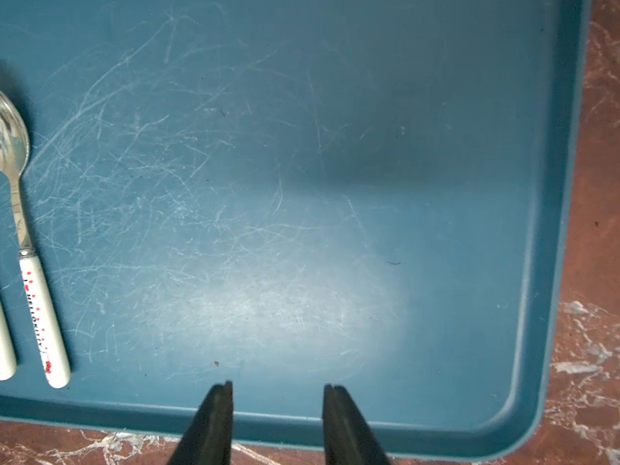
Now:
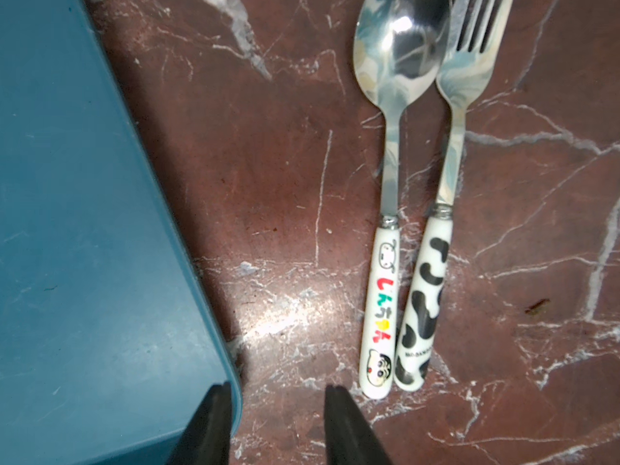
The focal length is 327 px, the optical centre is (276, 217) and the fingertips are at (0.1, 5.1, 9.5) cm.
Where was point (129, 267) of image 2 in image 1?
[473, 272]
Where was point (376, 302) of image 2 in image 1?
out of view
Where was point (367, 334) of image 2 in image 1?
out of view
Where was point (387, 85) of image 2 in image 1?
out of view
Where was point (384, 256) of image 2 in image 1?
out of view
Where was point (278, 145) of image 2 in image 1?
out of view
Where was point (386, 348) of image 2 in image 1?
out of view
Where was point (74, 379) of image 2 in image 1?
[369, 349]
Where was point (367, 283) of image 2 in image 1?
out of view
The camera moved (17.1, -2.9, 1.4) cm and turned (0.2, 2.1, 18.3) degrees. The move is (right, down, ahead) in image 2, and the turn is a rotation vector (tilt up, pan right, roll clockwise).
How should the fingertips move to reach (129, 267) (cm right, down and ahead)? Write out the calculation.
Same point in image 1: (473, 272)
Lens distortion: small
Corrected for the turn = (473, 272) rotated by (-0.2, -2.1, -18.3) degrees = (464, 211)
Disparity in x = 464 − 129 = 335 px
Pixels from centre = 464 − 276 = 188 px
Depth = (focal length × move right − pixels from centre × move ahead) ÷ disparity = (327 × 17.1 − 188 × 1.4) ÷ 335 = (5591.7 − 263.2) ÷ 335 = 5328.5 ÷ 335 = 15.9 cm
Right of the camera = (x − centre x) × depth ÷ focal length = (129 − 276) × 15.9 ÷ 327 = -7.1 cm
Down from the camera = (y − centre y) × depth ÷ focal length = (267 − 217) × 15.9 ÷ 327 = 2.4 cm
From the fingertips = (right, down, depth) − fingertips = (-7.1, 2.4, 15.9) − (0.1, 5.1, 9.5) = (-7.2, -2.7, 6.4) cm
Would closing now pinch that exact spot? no
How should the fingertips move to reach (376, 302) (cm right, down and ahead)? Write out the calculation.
Same point in image 1: out of view, so can't triangulate
Depth ≈ 15.2 cm
Right of the camera ≈ 4.7 cm
Down from the camera ≈ 3.7 cm
From the fingertips = (right, down, depth) − fingertips = (4.7, 3.7, 15.2) − (0.1, 5.1, 9.5) = (4.6, -1.4, 5.7) cm
Would closing now pinch that exact spot? no
